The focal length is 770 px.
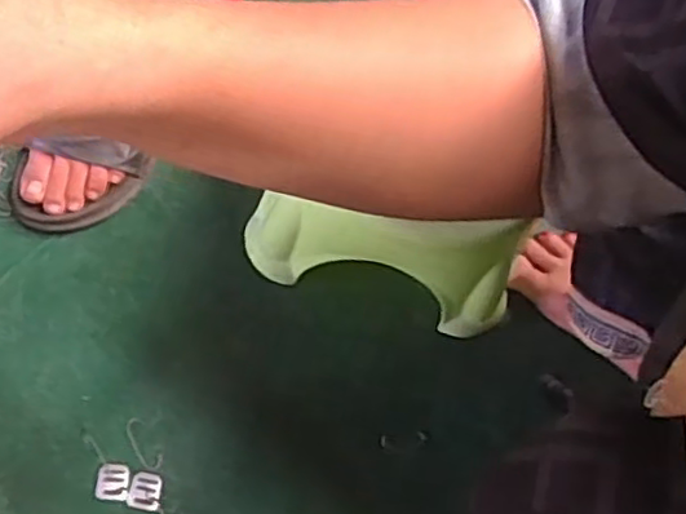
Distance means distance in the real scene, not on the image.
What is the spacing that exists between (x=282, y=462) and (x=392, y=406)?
106mm

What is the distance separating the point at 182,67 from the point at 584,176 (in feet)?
0.53

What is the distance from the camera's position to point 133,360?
2.116 feet

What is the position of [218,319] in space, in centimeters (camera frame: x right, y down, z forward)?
(-11.0, 5.5, 68.1)

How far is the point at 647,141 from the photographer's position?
266mm

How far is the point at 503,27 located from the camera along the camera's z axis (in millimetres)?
280

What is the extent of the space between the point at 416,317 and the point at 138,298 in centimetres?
24.7

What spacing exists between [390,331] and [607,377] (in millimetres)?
180

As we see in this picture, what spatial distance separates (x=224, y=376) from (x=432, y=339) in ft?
0.61

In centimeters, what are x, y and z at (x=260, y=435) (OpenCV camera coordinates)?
(-7.0, 14.6, 64.7)

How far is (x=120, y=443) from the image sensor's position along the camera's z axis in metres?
0.62

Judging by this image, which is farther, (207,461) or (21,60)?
(207,461)

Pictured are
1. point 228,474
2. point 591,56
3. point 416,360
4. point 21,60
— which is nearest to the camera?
point 21,60

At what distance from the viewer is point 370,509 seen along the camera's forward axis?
25.14 inches

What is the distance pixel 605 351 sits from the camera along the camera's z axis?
65.3 centimetres

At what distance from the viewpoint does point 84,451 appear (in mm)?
614

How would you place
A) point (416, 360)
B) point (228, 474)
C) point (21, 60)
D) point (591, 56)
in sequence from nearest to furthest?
point (21, 60) → point (591, 56) → point (228, 474) → point (416, 360)

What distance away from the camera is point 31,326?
2.102ft

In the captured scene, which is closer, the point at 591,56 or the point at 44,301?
the point at 591,56

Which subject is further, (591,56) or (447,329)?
(447,329)

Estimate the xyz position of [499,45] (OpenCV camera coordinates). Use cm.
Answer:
(5.5, -7.5, 27.6)

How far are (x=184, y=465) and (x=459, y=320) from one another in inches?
10.27

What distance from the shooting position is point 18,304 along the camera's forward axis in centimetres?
64.5
